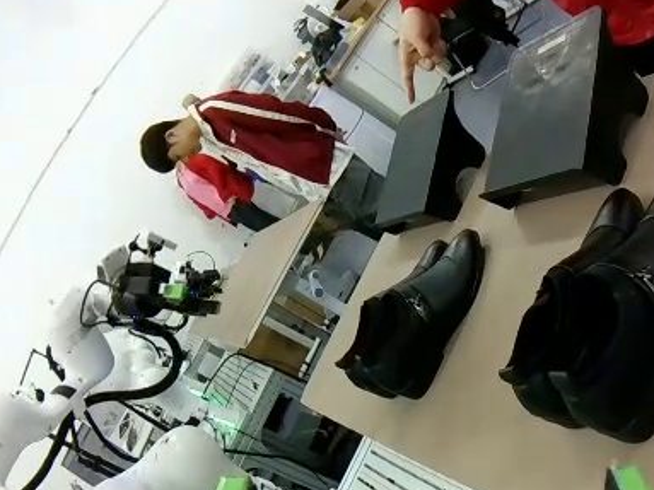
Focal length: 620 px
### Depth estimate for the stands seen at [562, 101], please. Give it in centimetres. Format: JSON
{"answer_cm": 74.0}

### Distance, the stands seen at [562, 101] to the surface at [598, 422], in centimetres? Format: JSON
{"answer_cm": 45.1}

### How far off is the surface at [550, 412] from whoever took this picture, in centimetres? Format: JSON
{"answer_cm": 51.0}

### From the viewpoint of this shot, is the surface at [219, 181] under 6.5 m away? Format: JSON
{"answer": true}

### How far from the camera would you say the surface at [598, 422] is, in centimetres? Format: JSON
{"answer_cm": 44.2}

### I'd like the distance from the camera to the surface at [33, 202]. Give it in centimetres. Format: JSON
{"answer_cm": 440.9}

